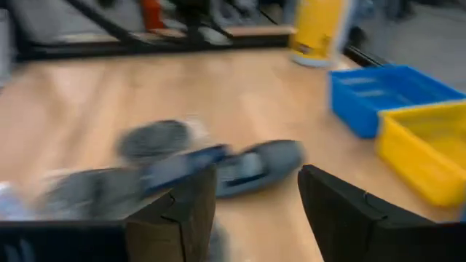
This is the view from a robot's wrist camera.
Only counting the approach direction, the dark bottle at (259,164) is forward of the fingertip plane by 12 cm.
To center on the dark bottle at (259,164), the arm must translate right.
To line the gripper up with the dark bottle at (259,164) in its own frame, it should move 1 cm to the right and 6 cm down.
